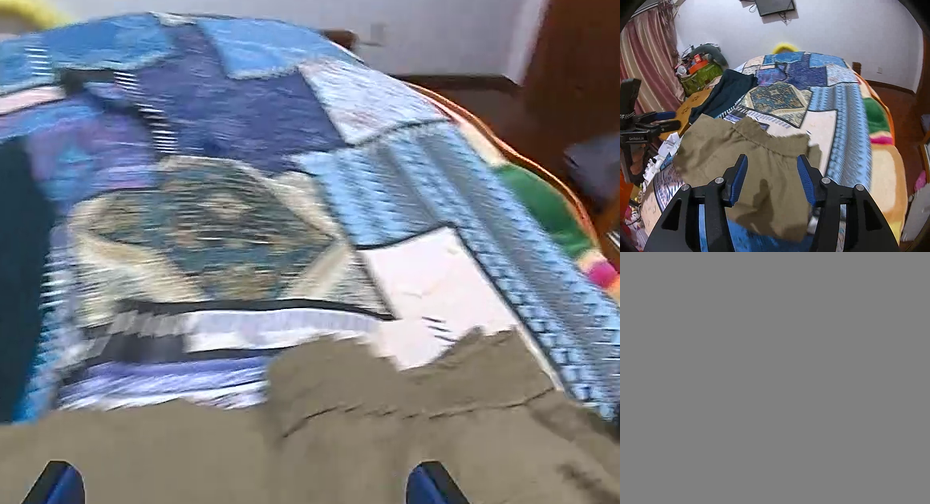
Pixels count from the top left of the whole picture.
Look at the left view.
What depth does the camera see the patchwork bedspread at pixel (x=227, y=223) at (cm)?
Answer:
Its depth is about 34.3 centimeters.
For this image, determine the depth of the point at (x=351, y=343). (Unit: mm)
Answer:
248 millimeters, roughly.
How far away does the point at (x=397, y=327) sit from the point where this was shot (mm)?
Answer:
I'd say 353 millimeters.
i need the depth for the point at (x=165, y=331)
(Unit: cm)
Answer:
Maybe 27.3 centimeters.
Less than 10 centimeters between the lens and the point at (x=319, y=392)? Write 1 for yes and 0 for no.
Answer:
0
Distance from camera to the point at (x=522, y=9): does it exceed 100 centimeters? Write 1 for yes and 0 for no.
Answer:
1
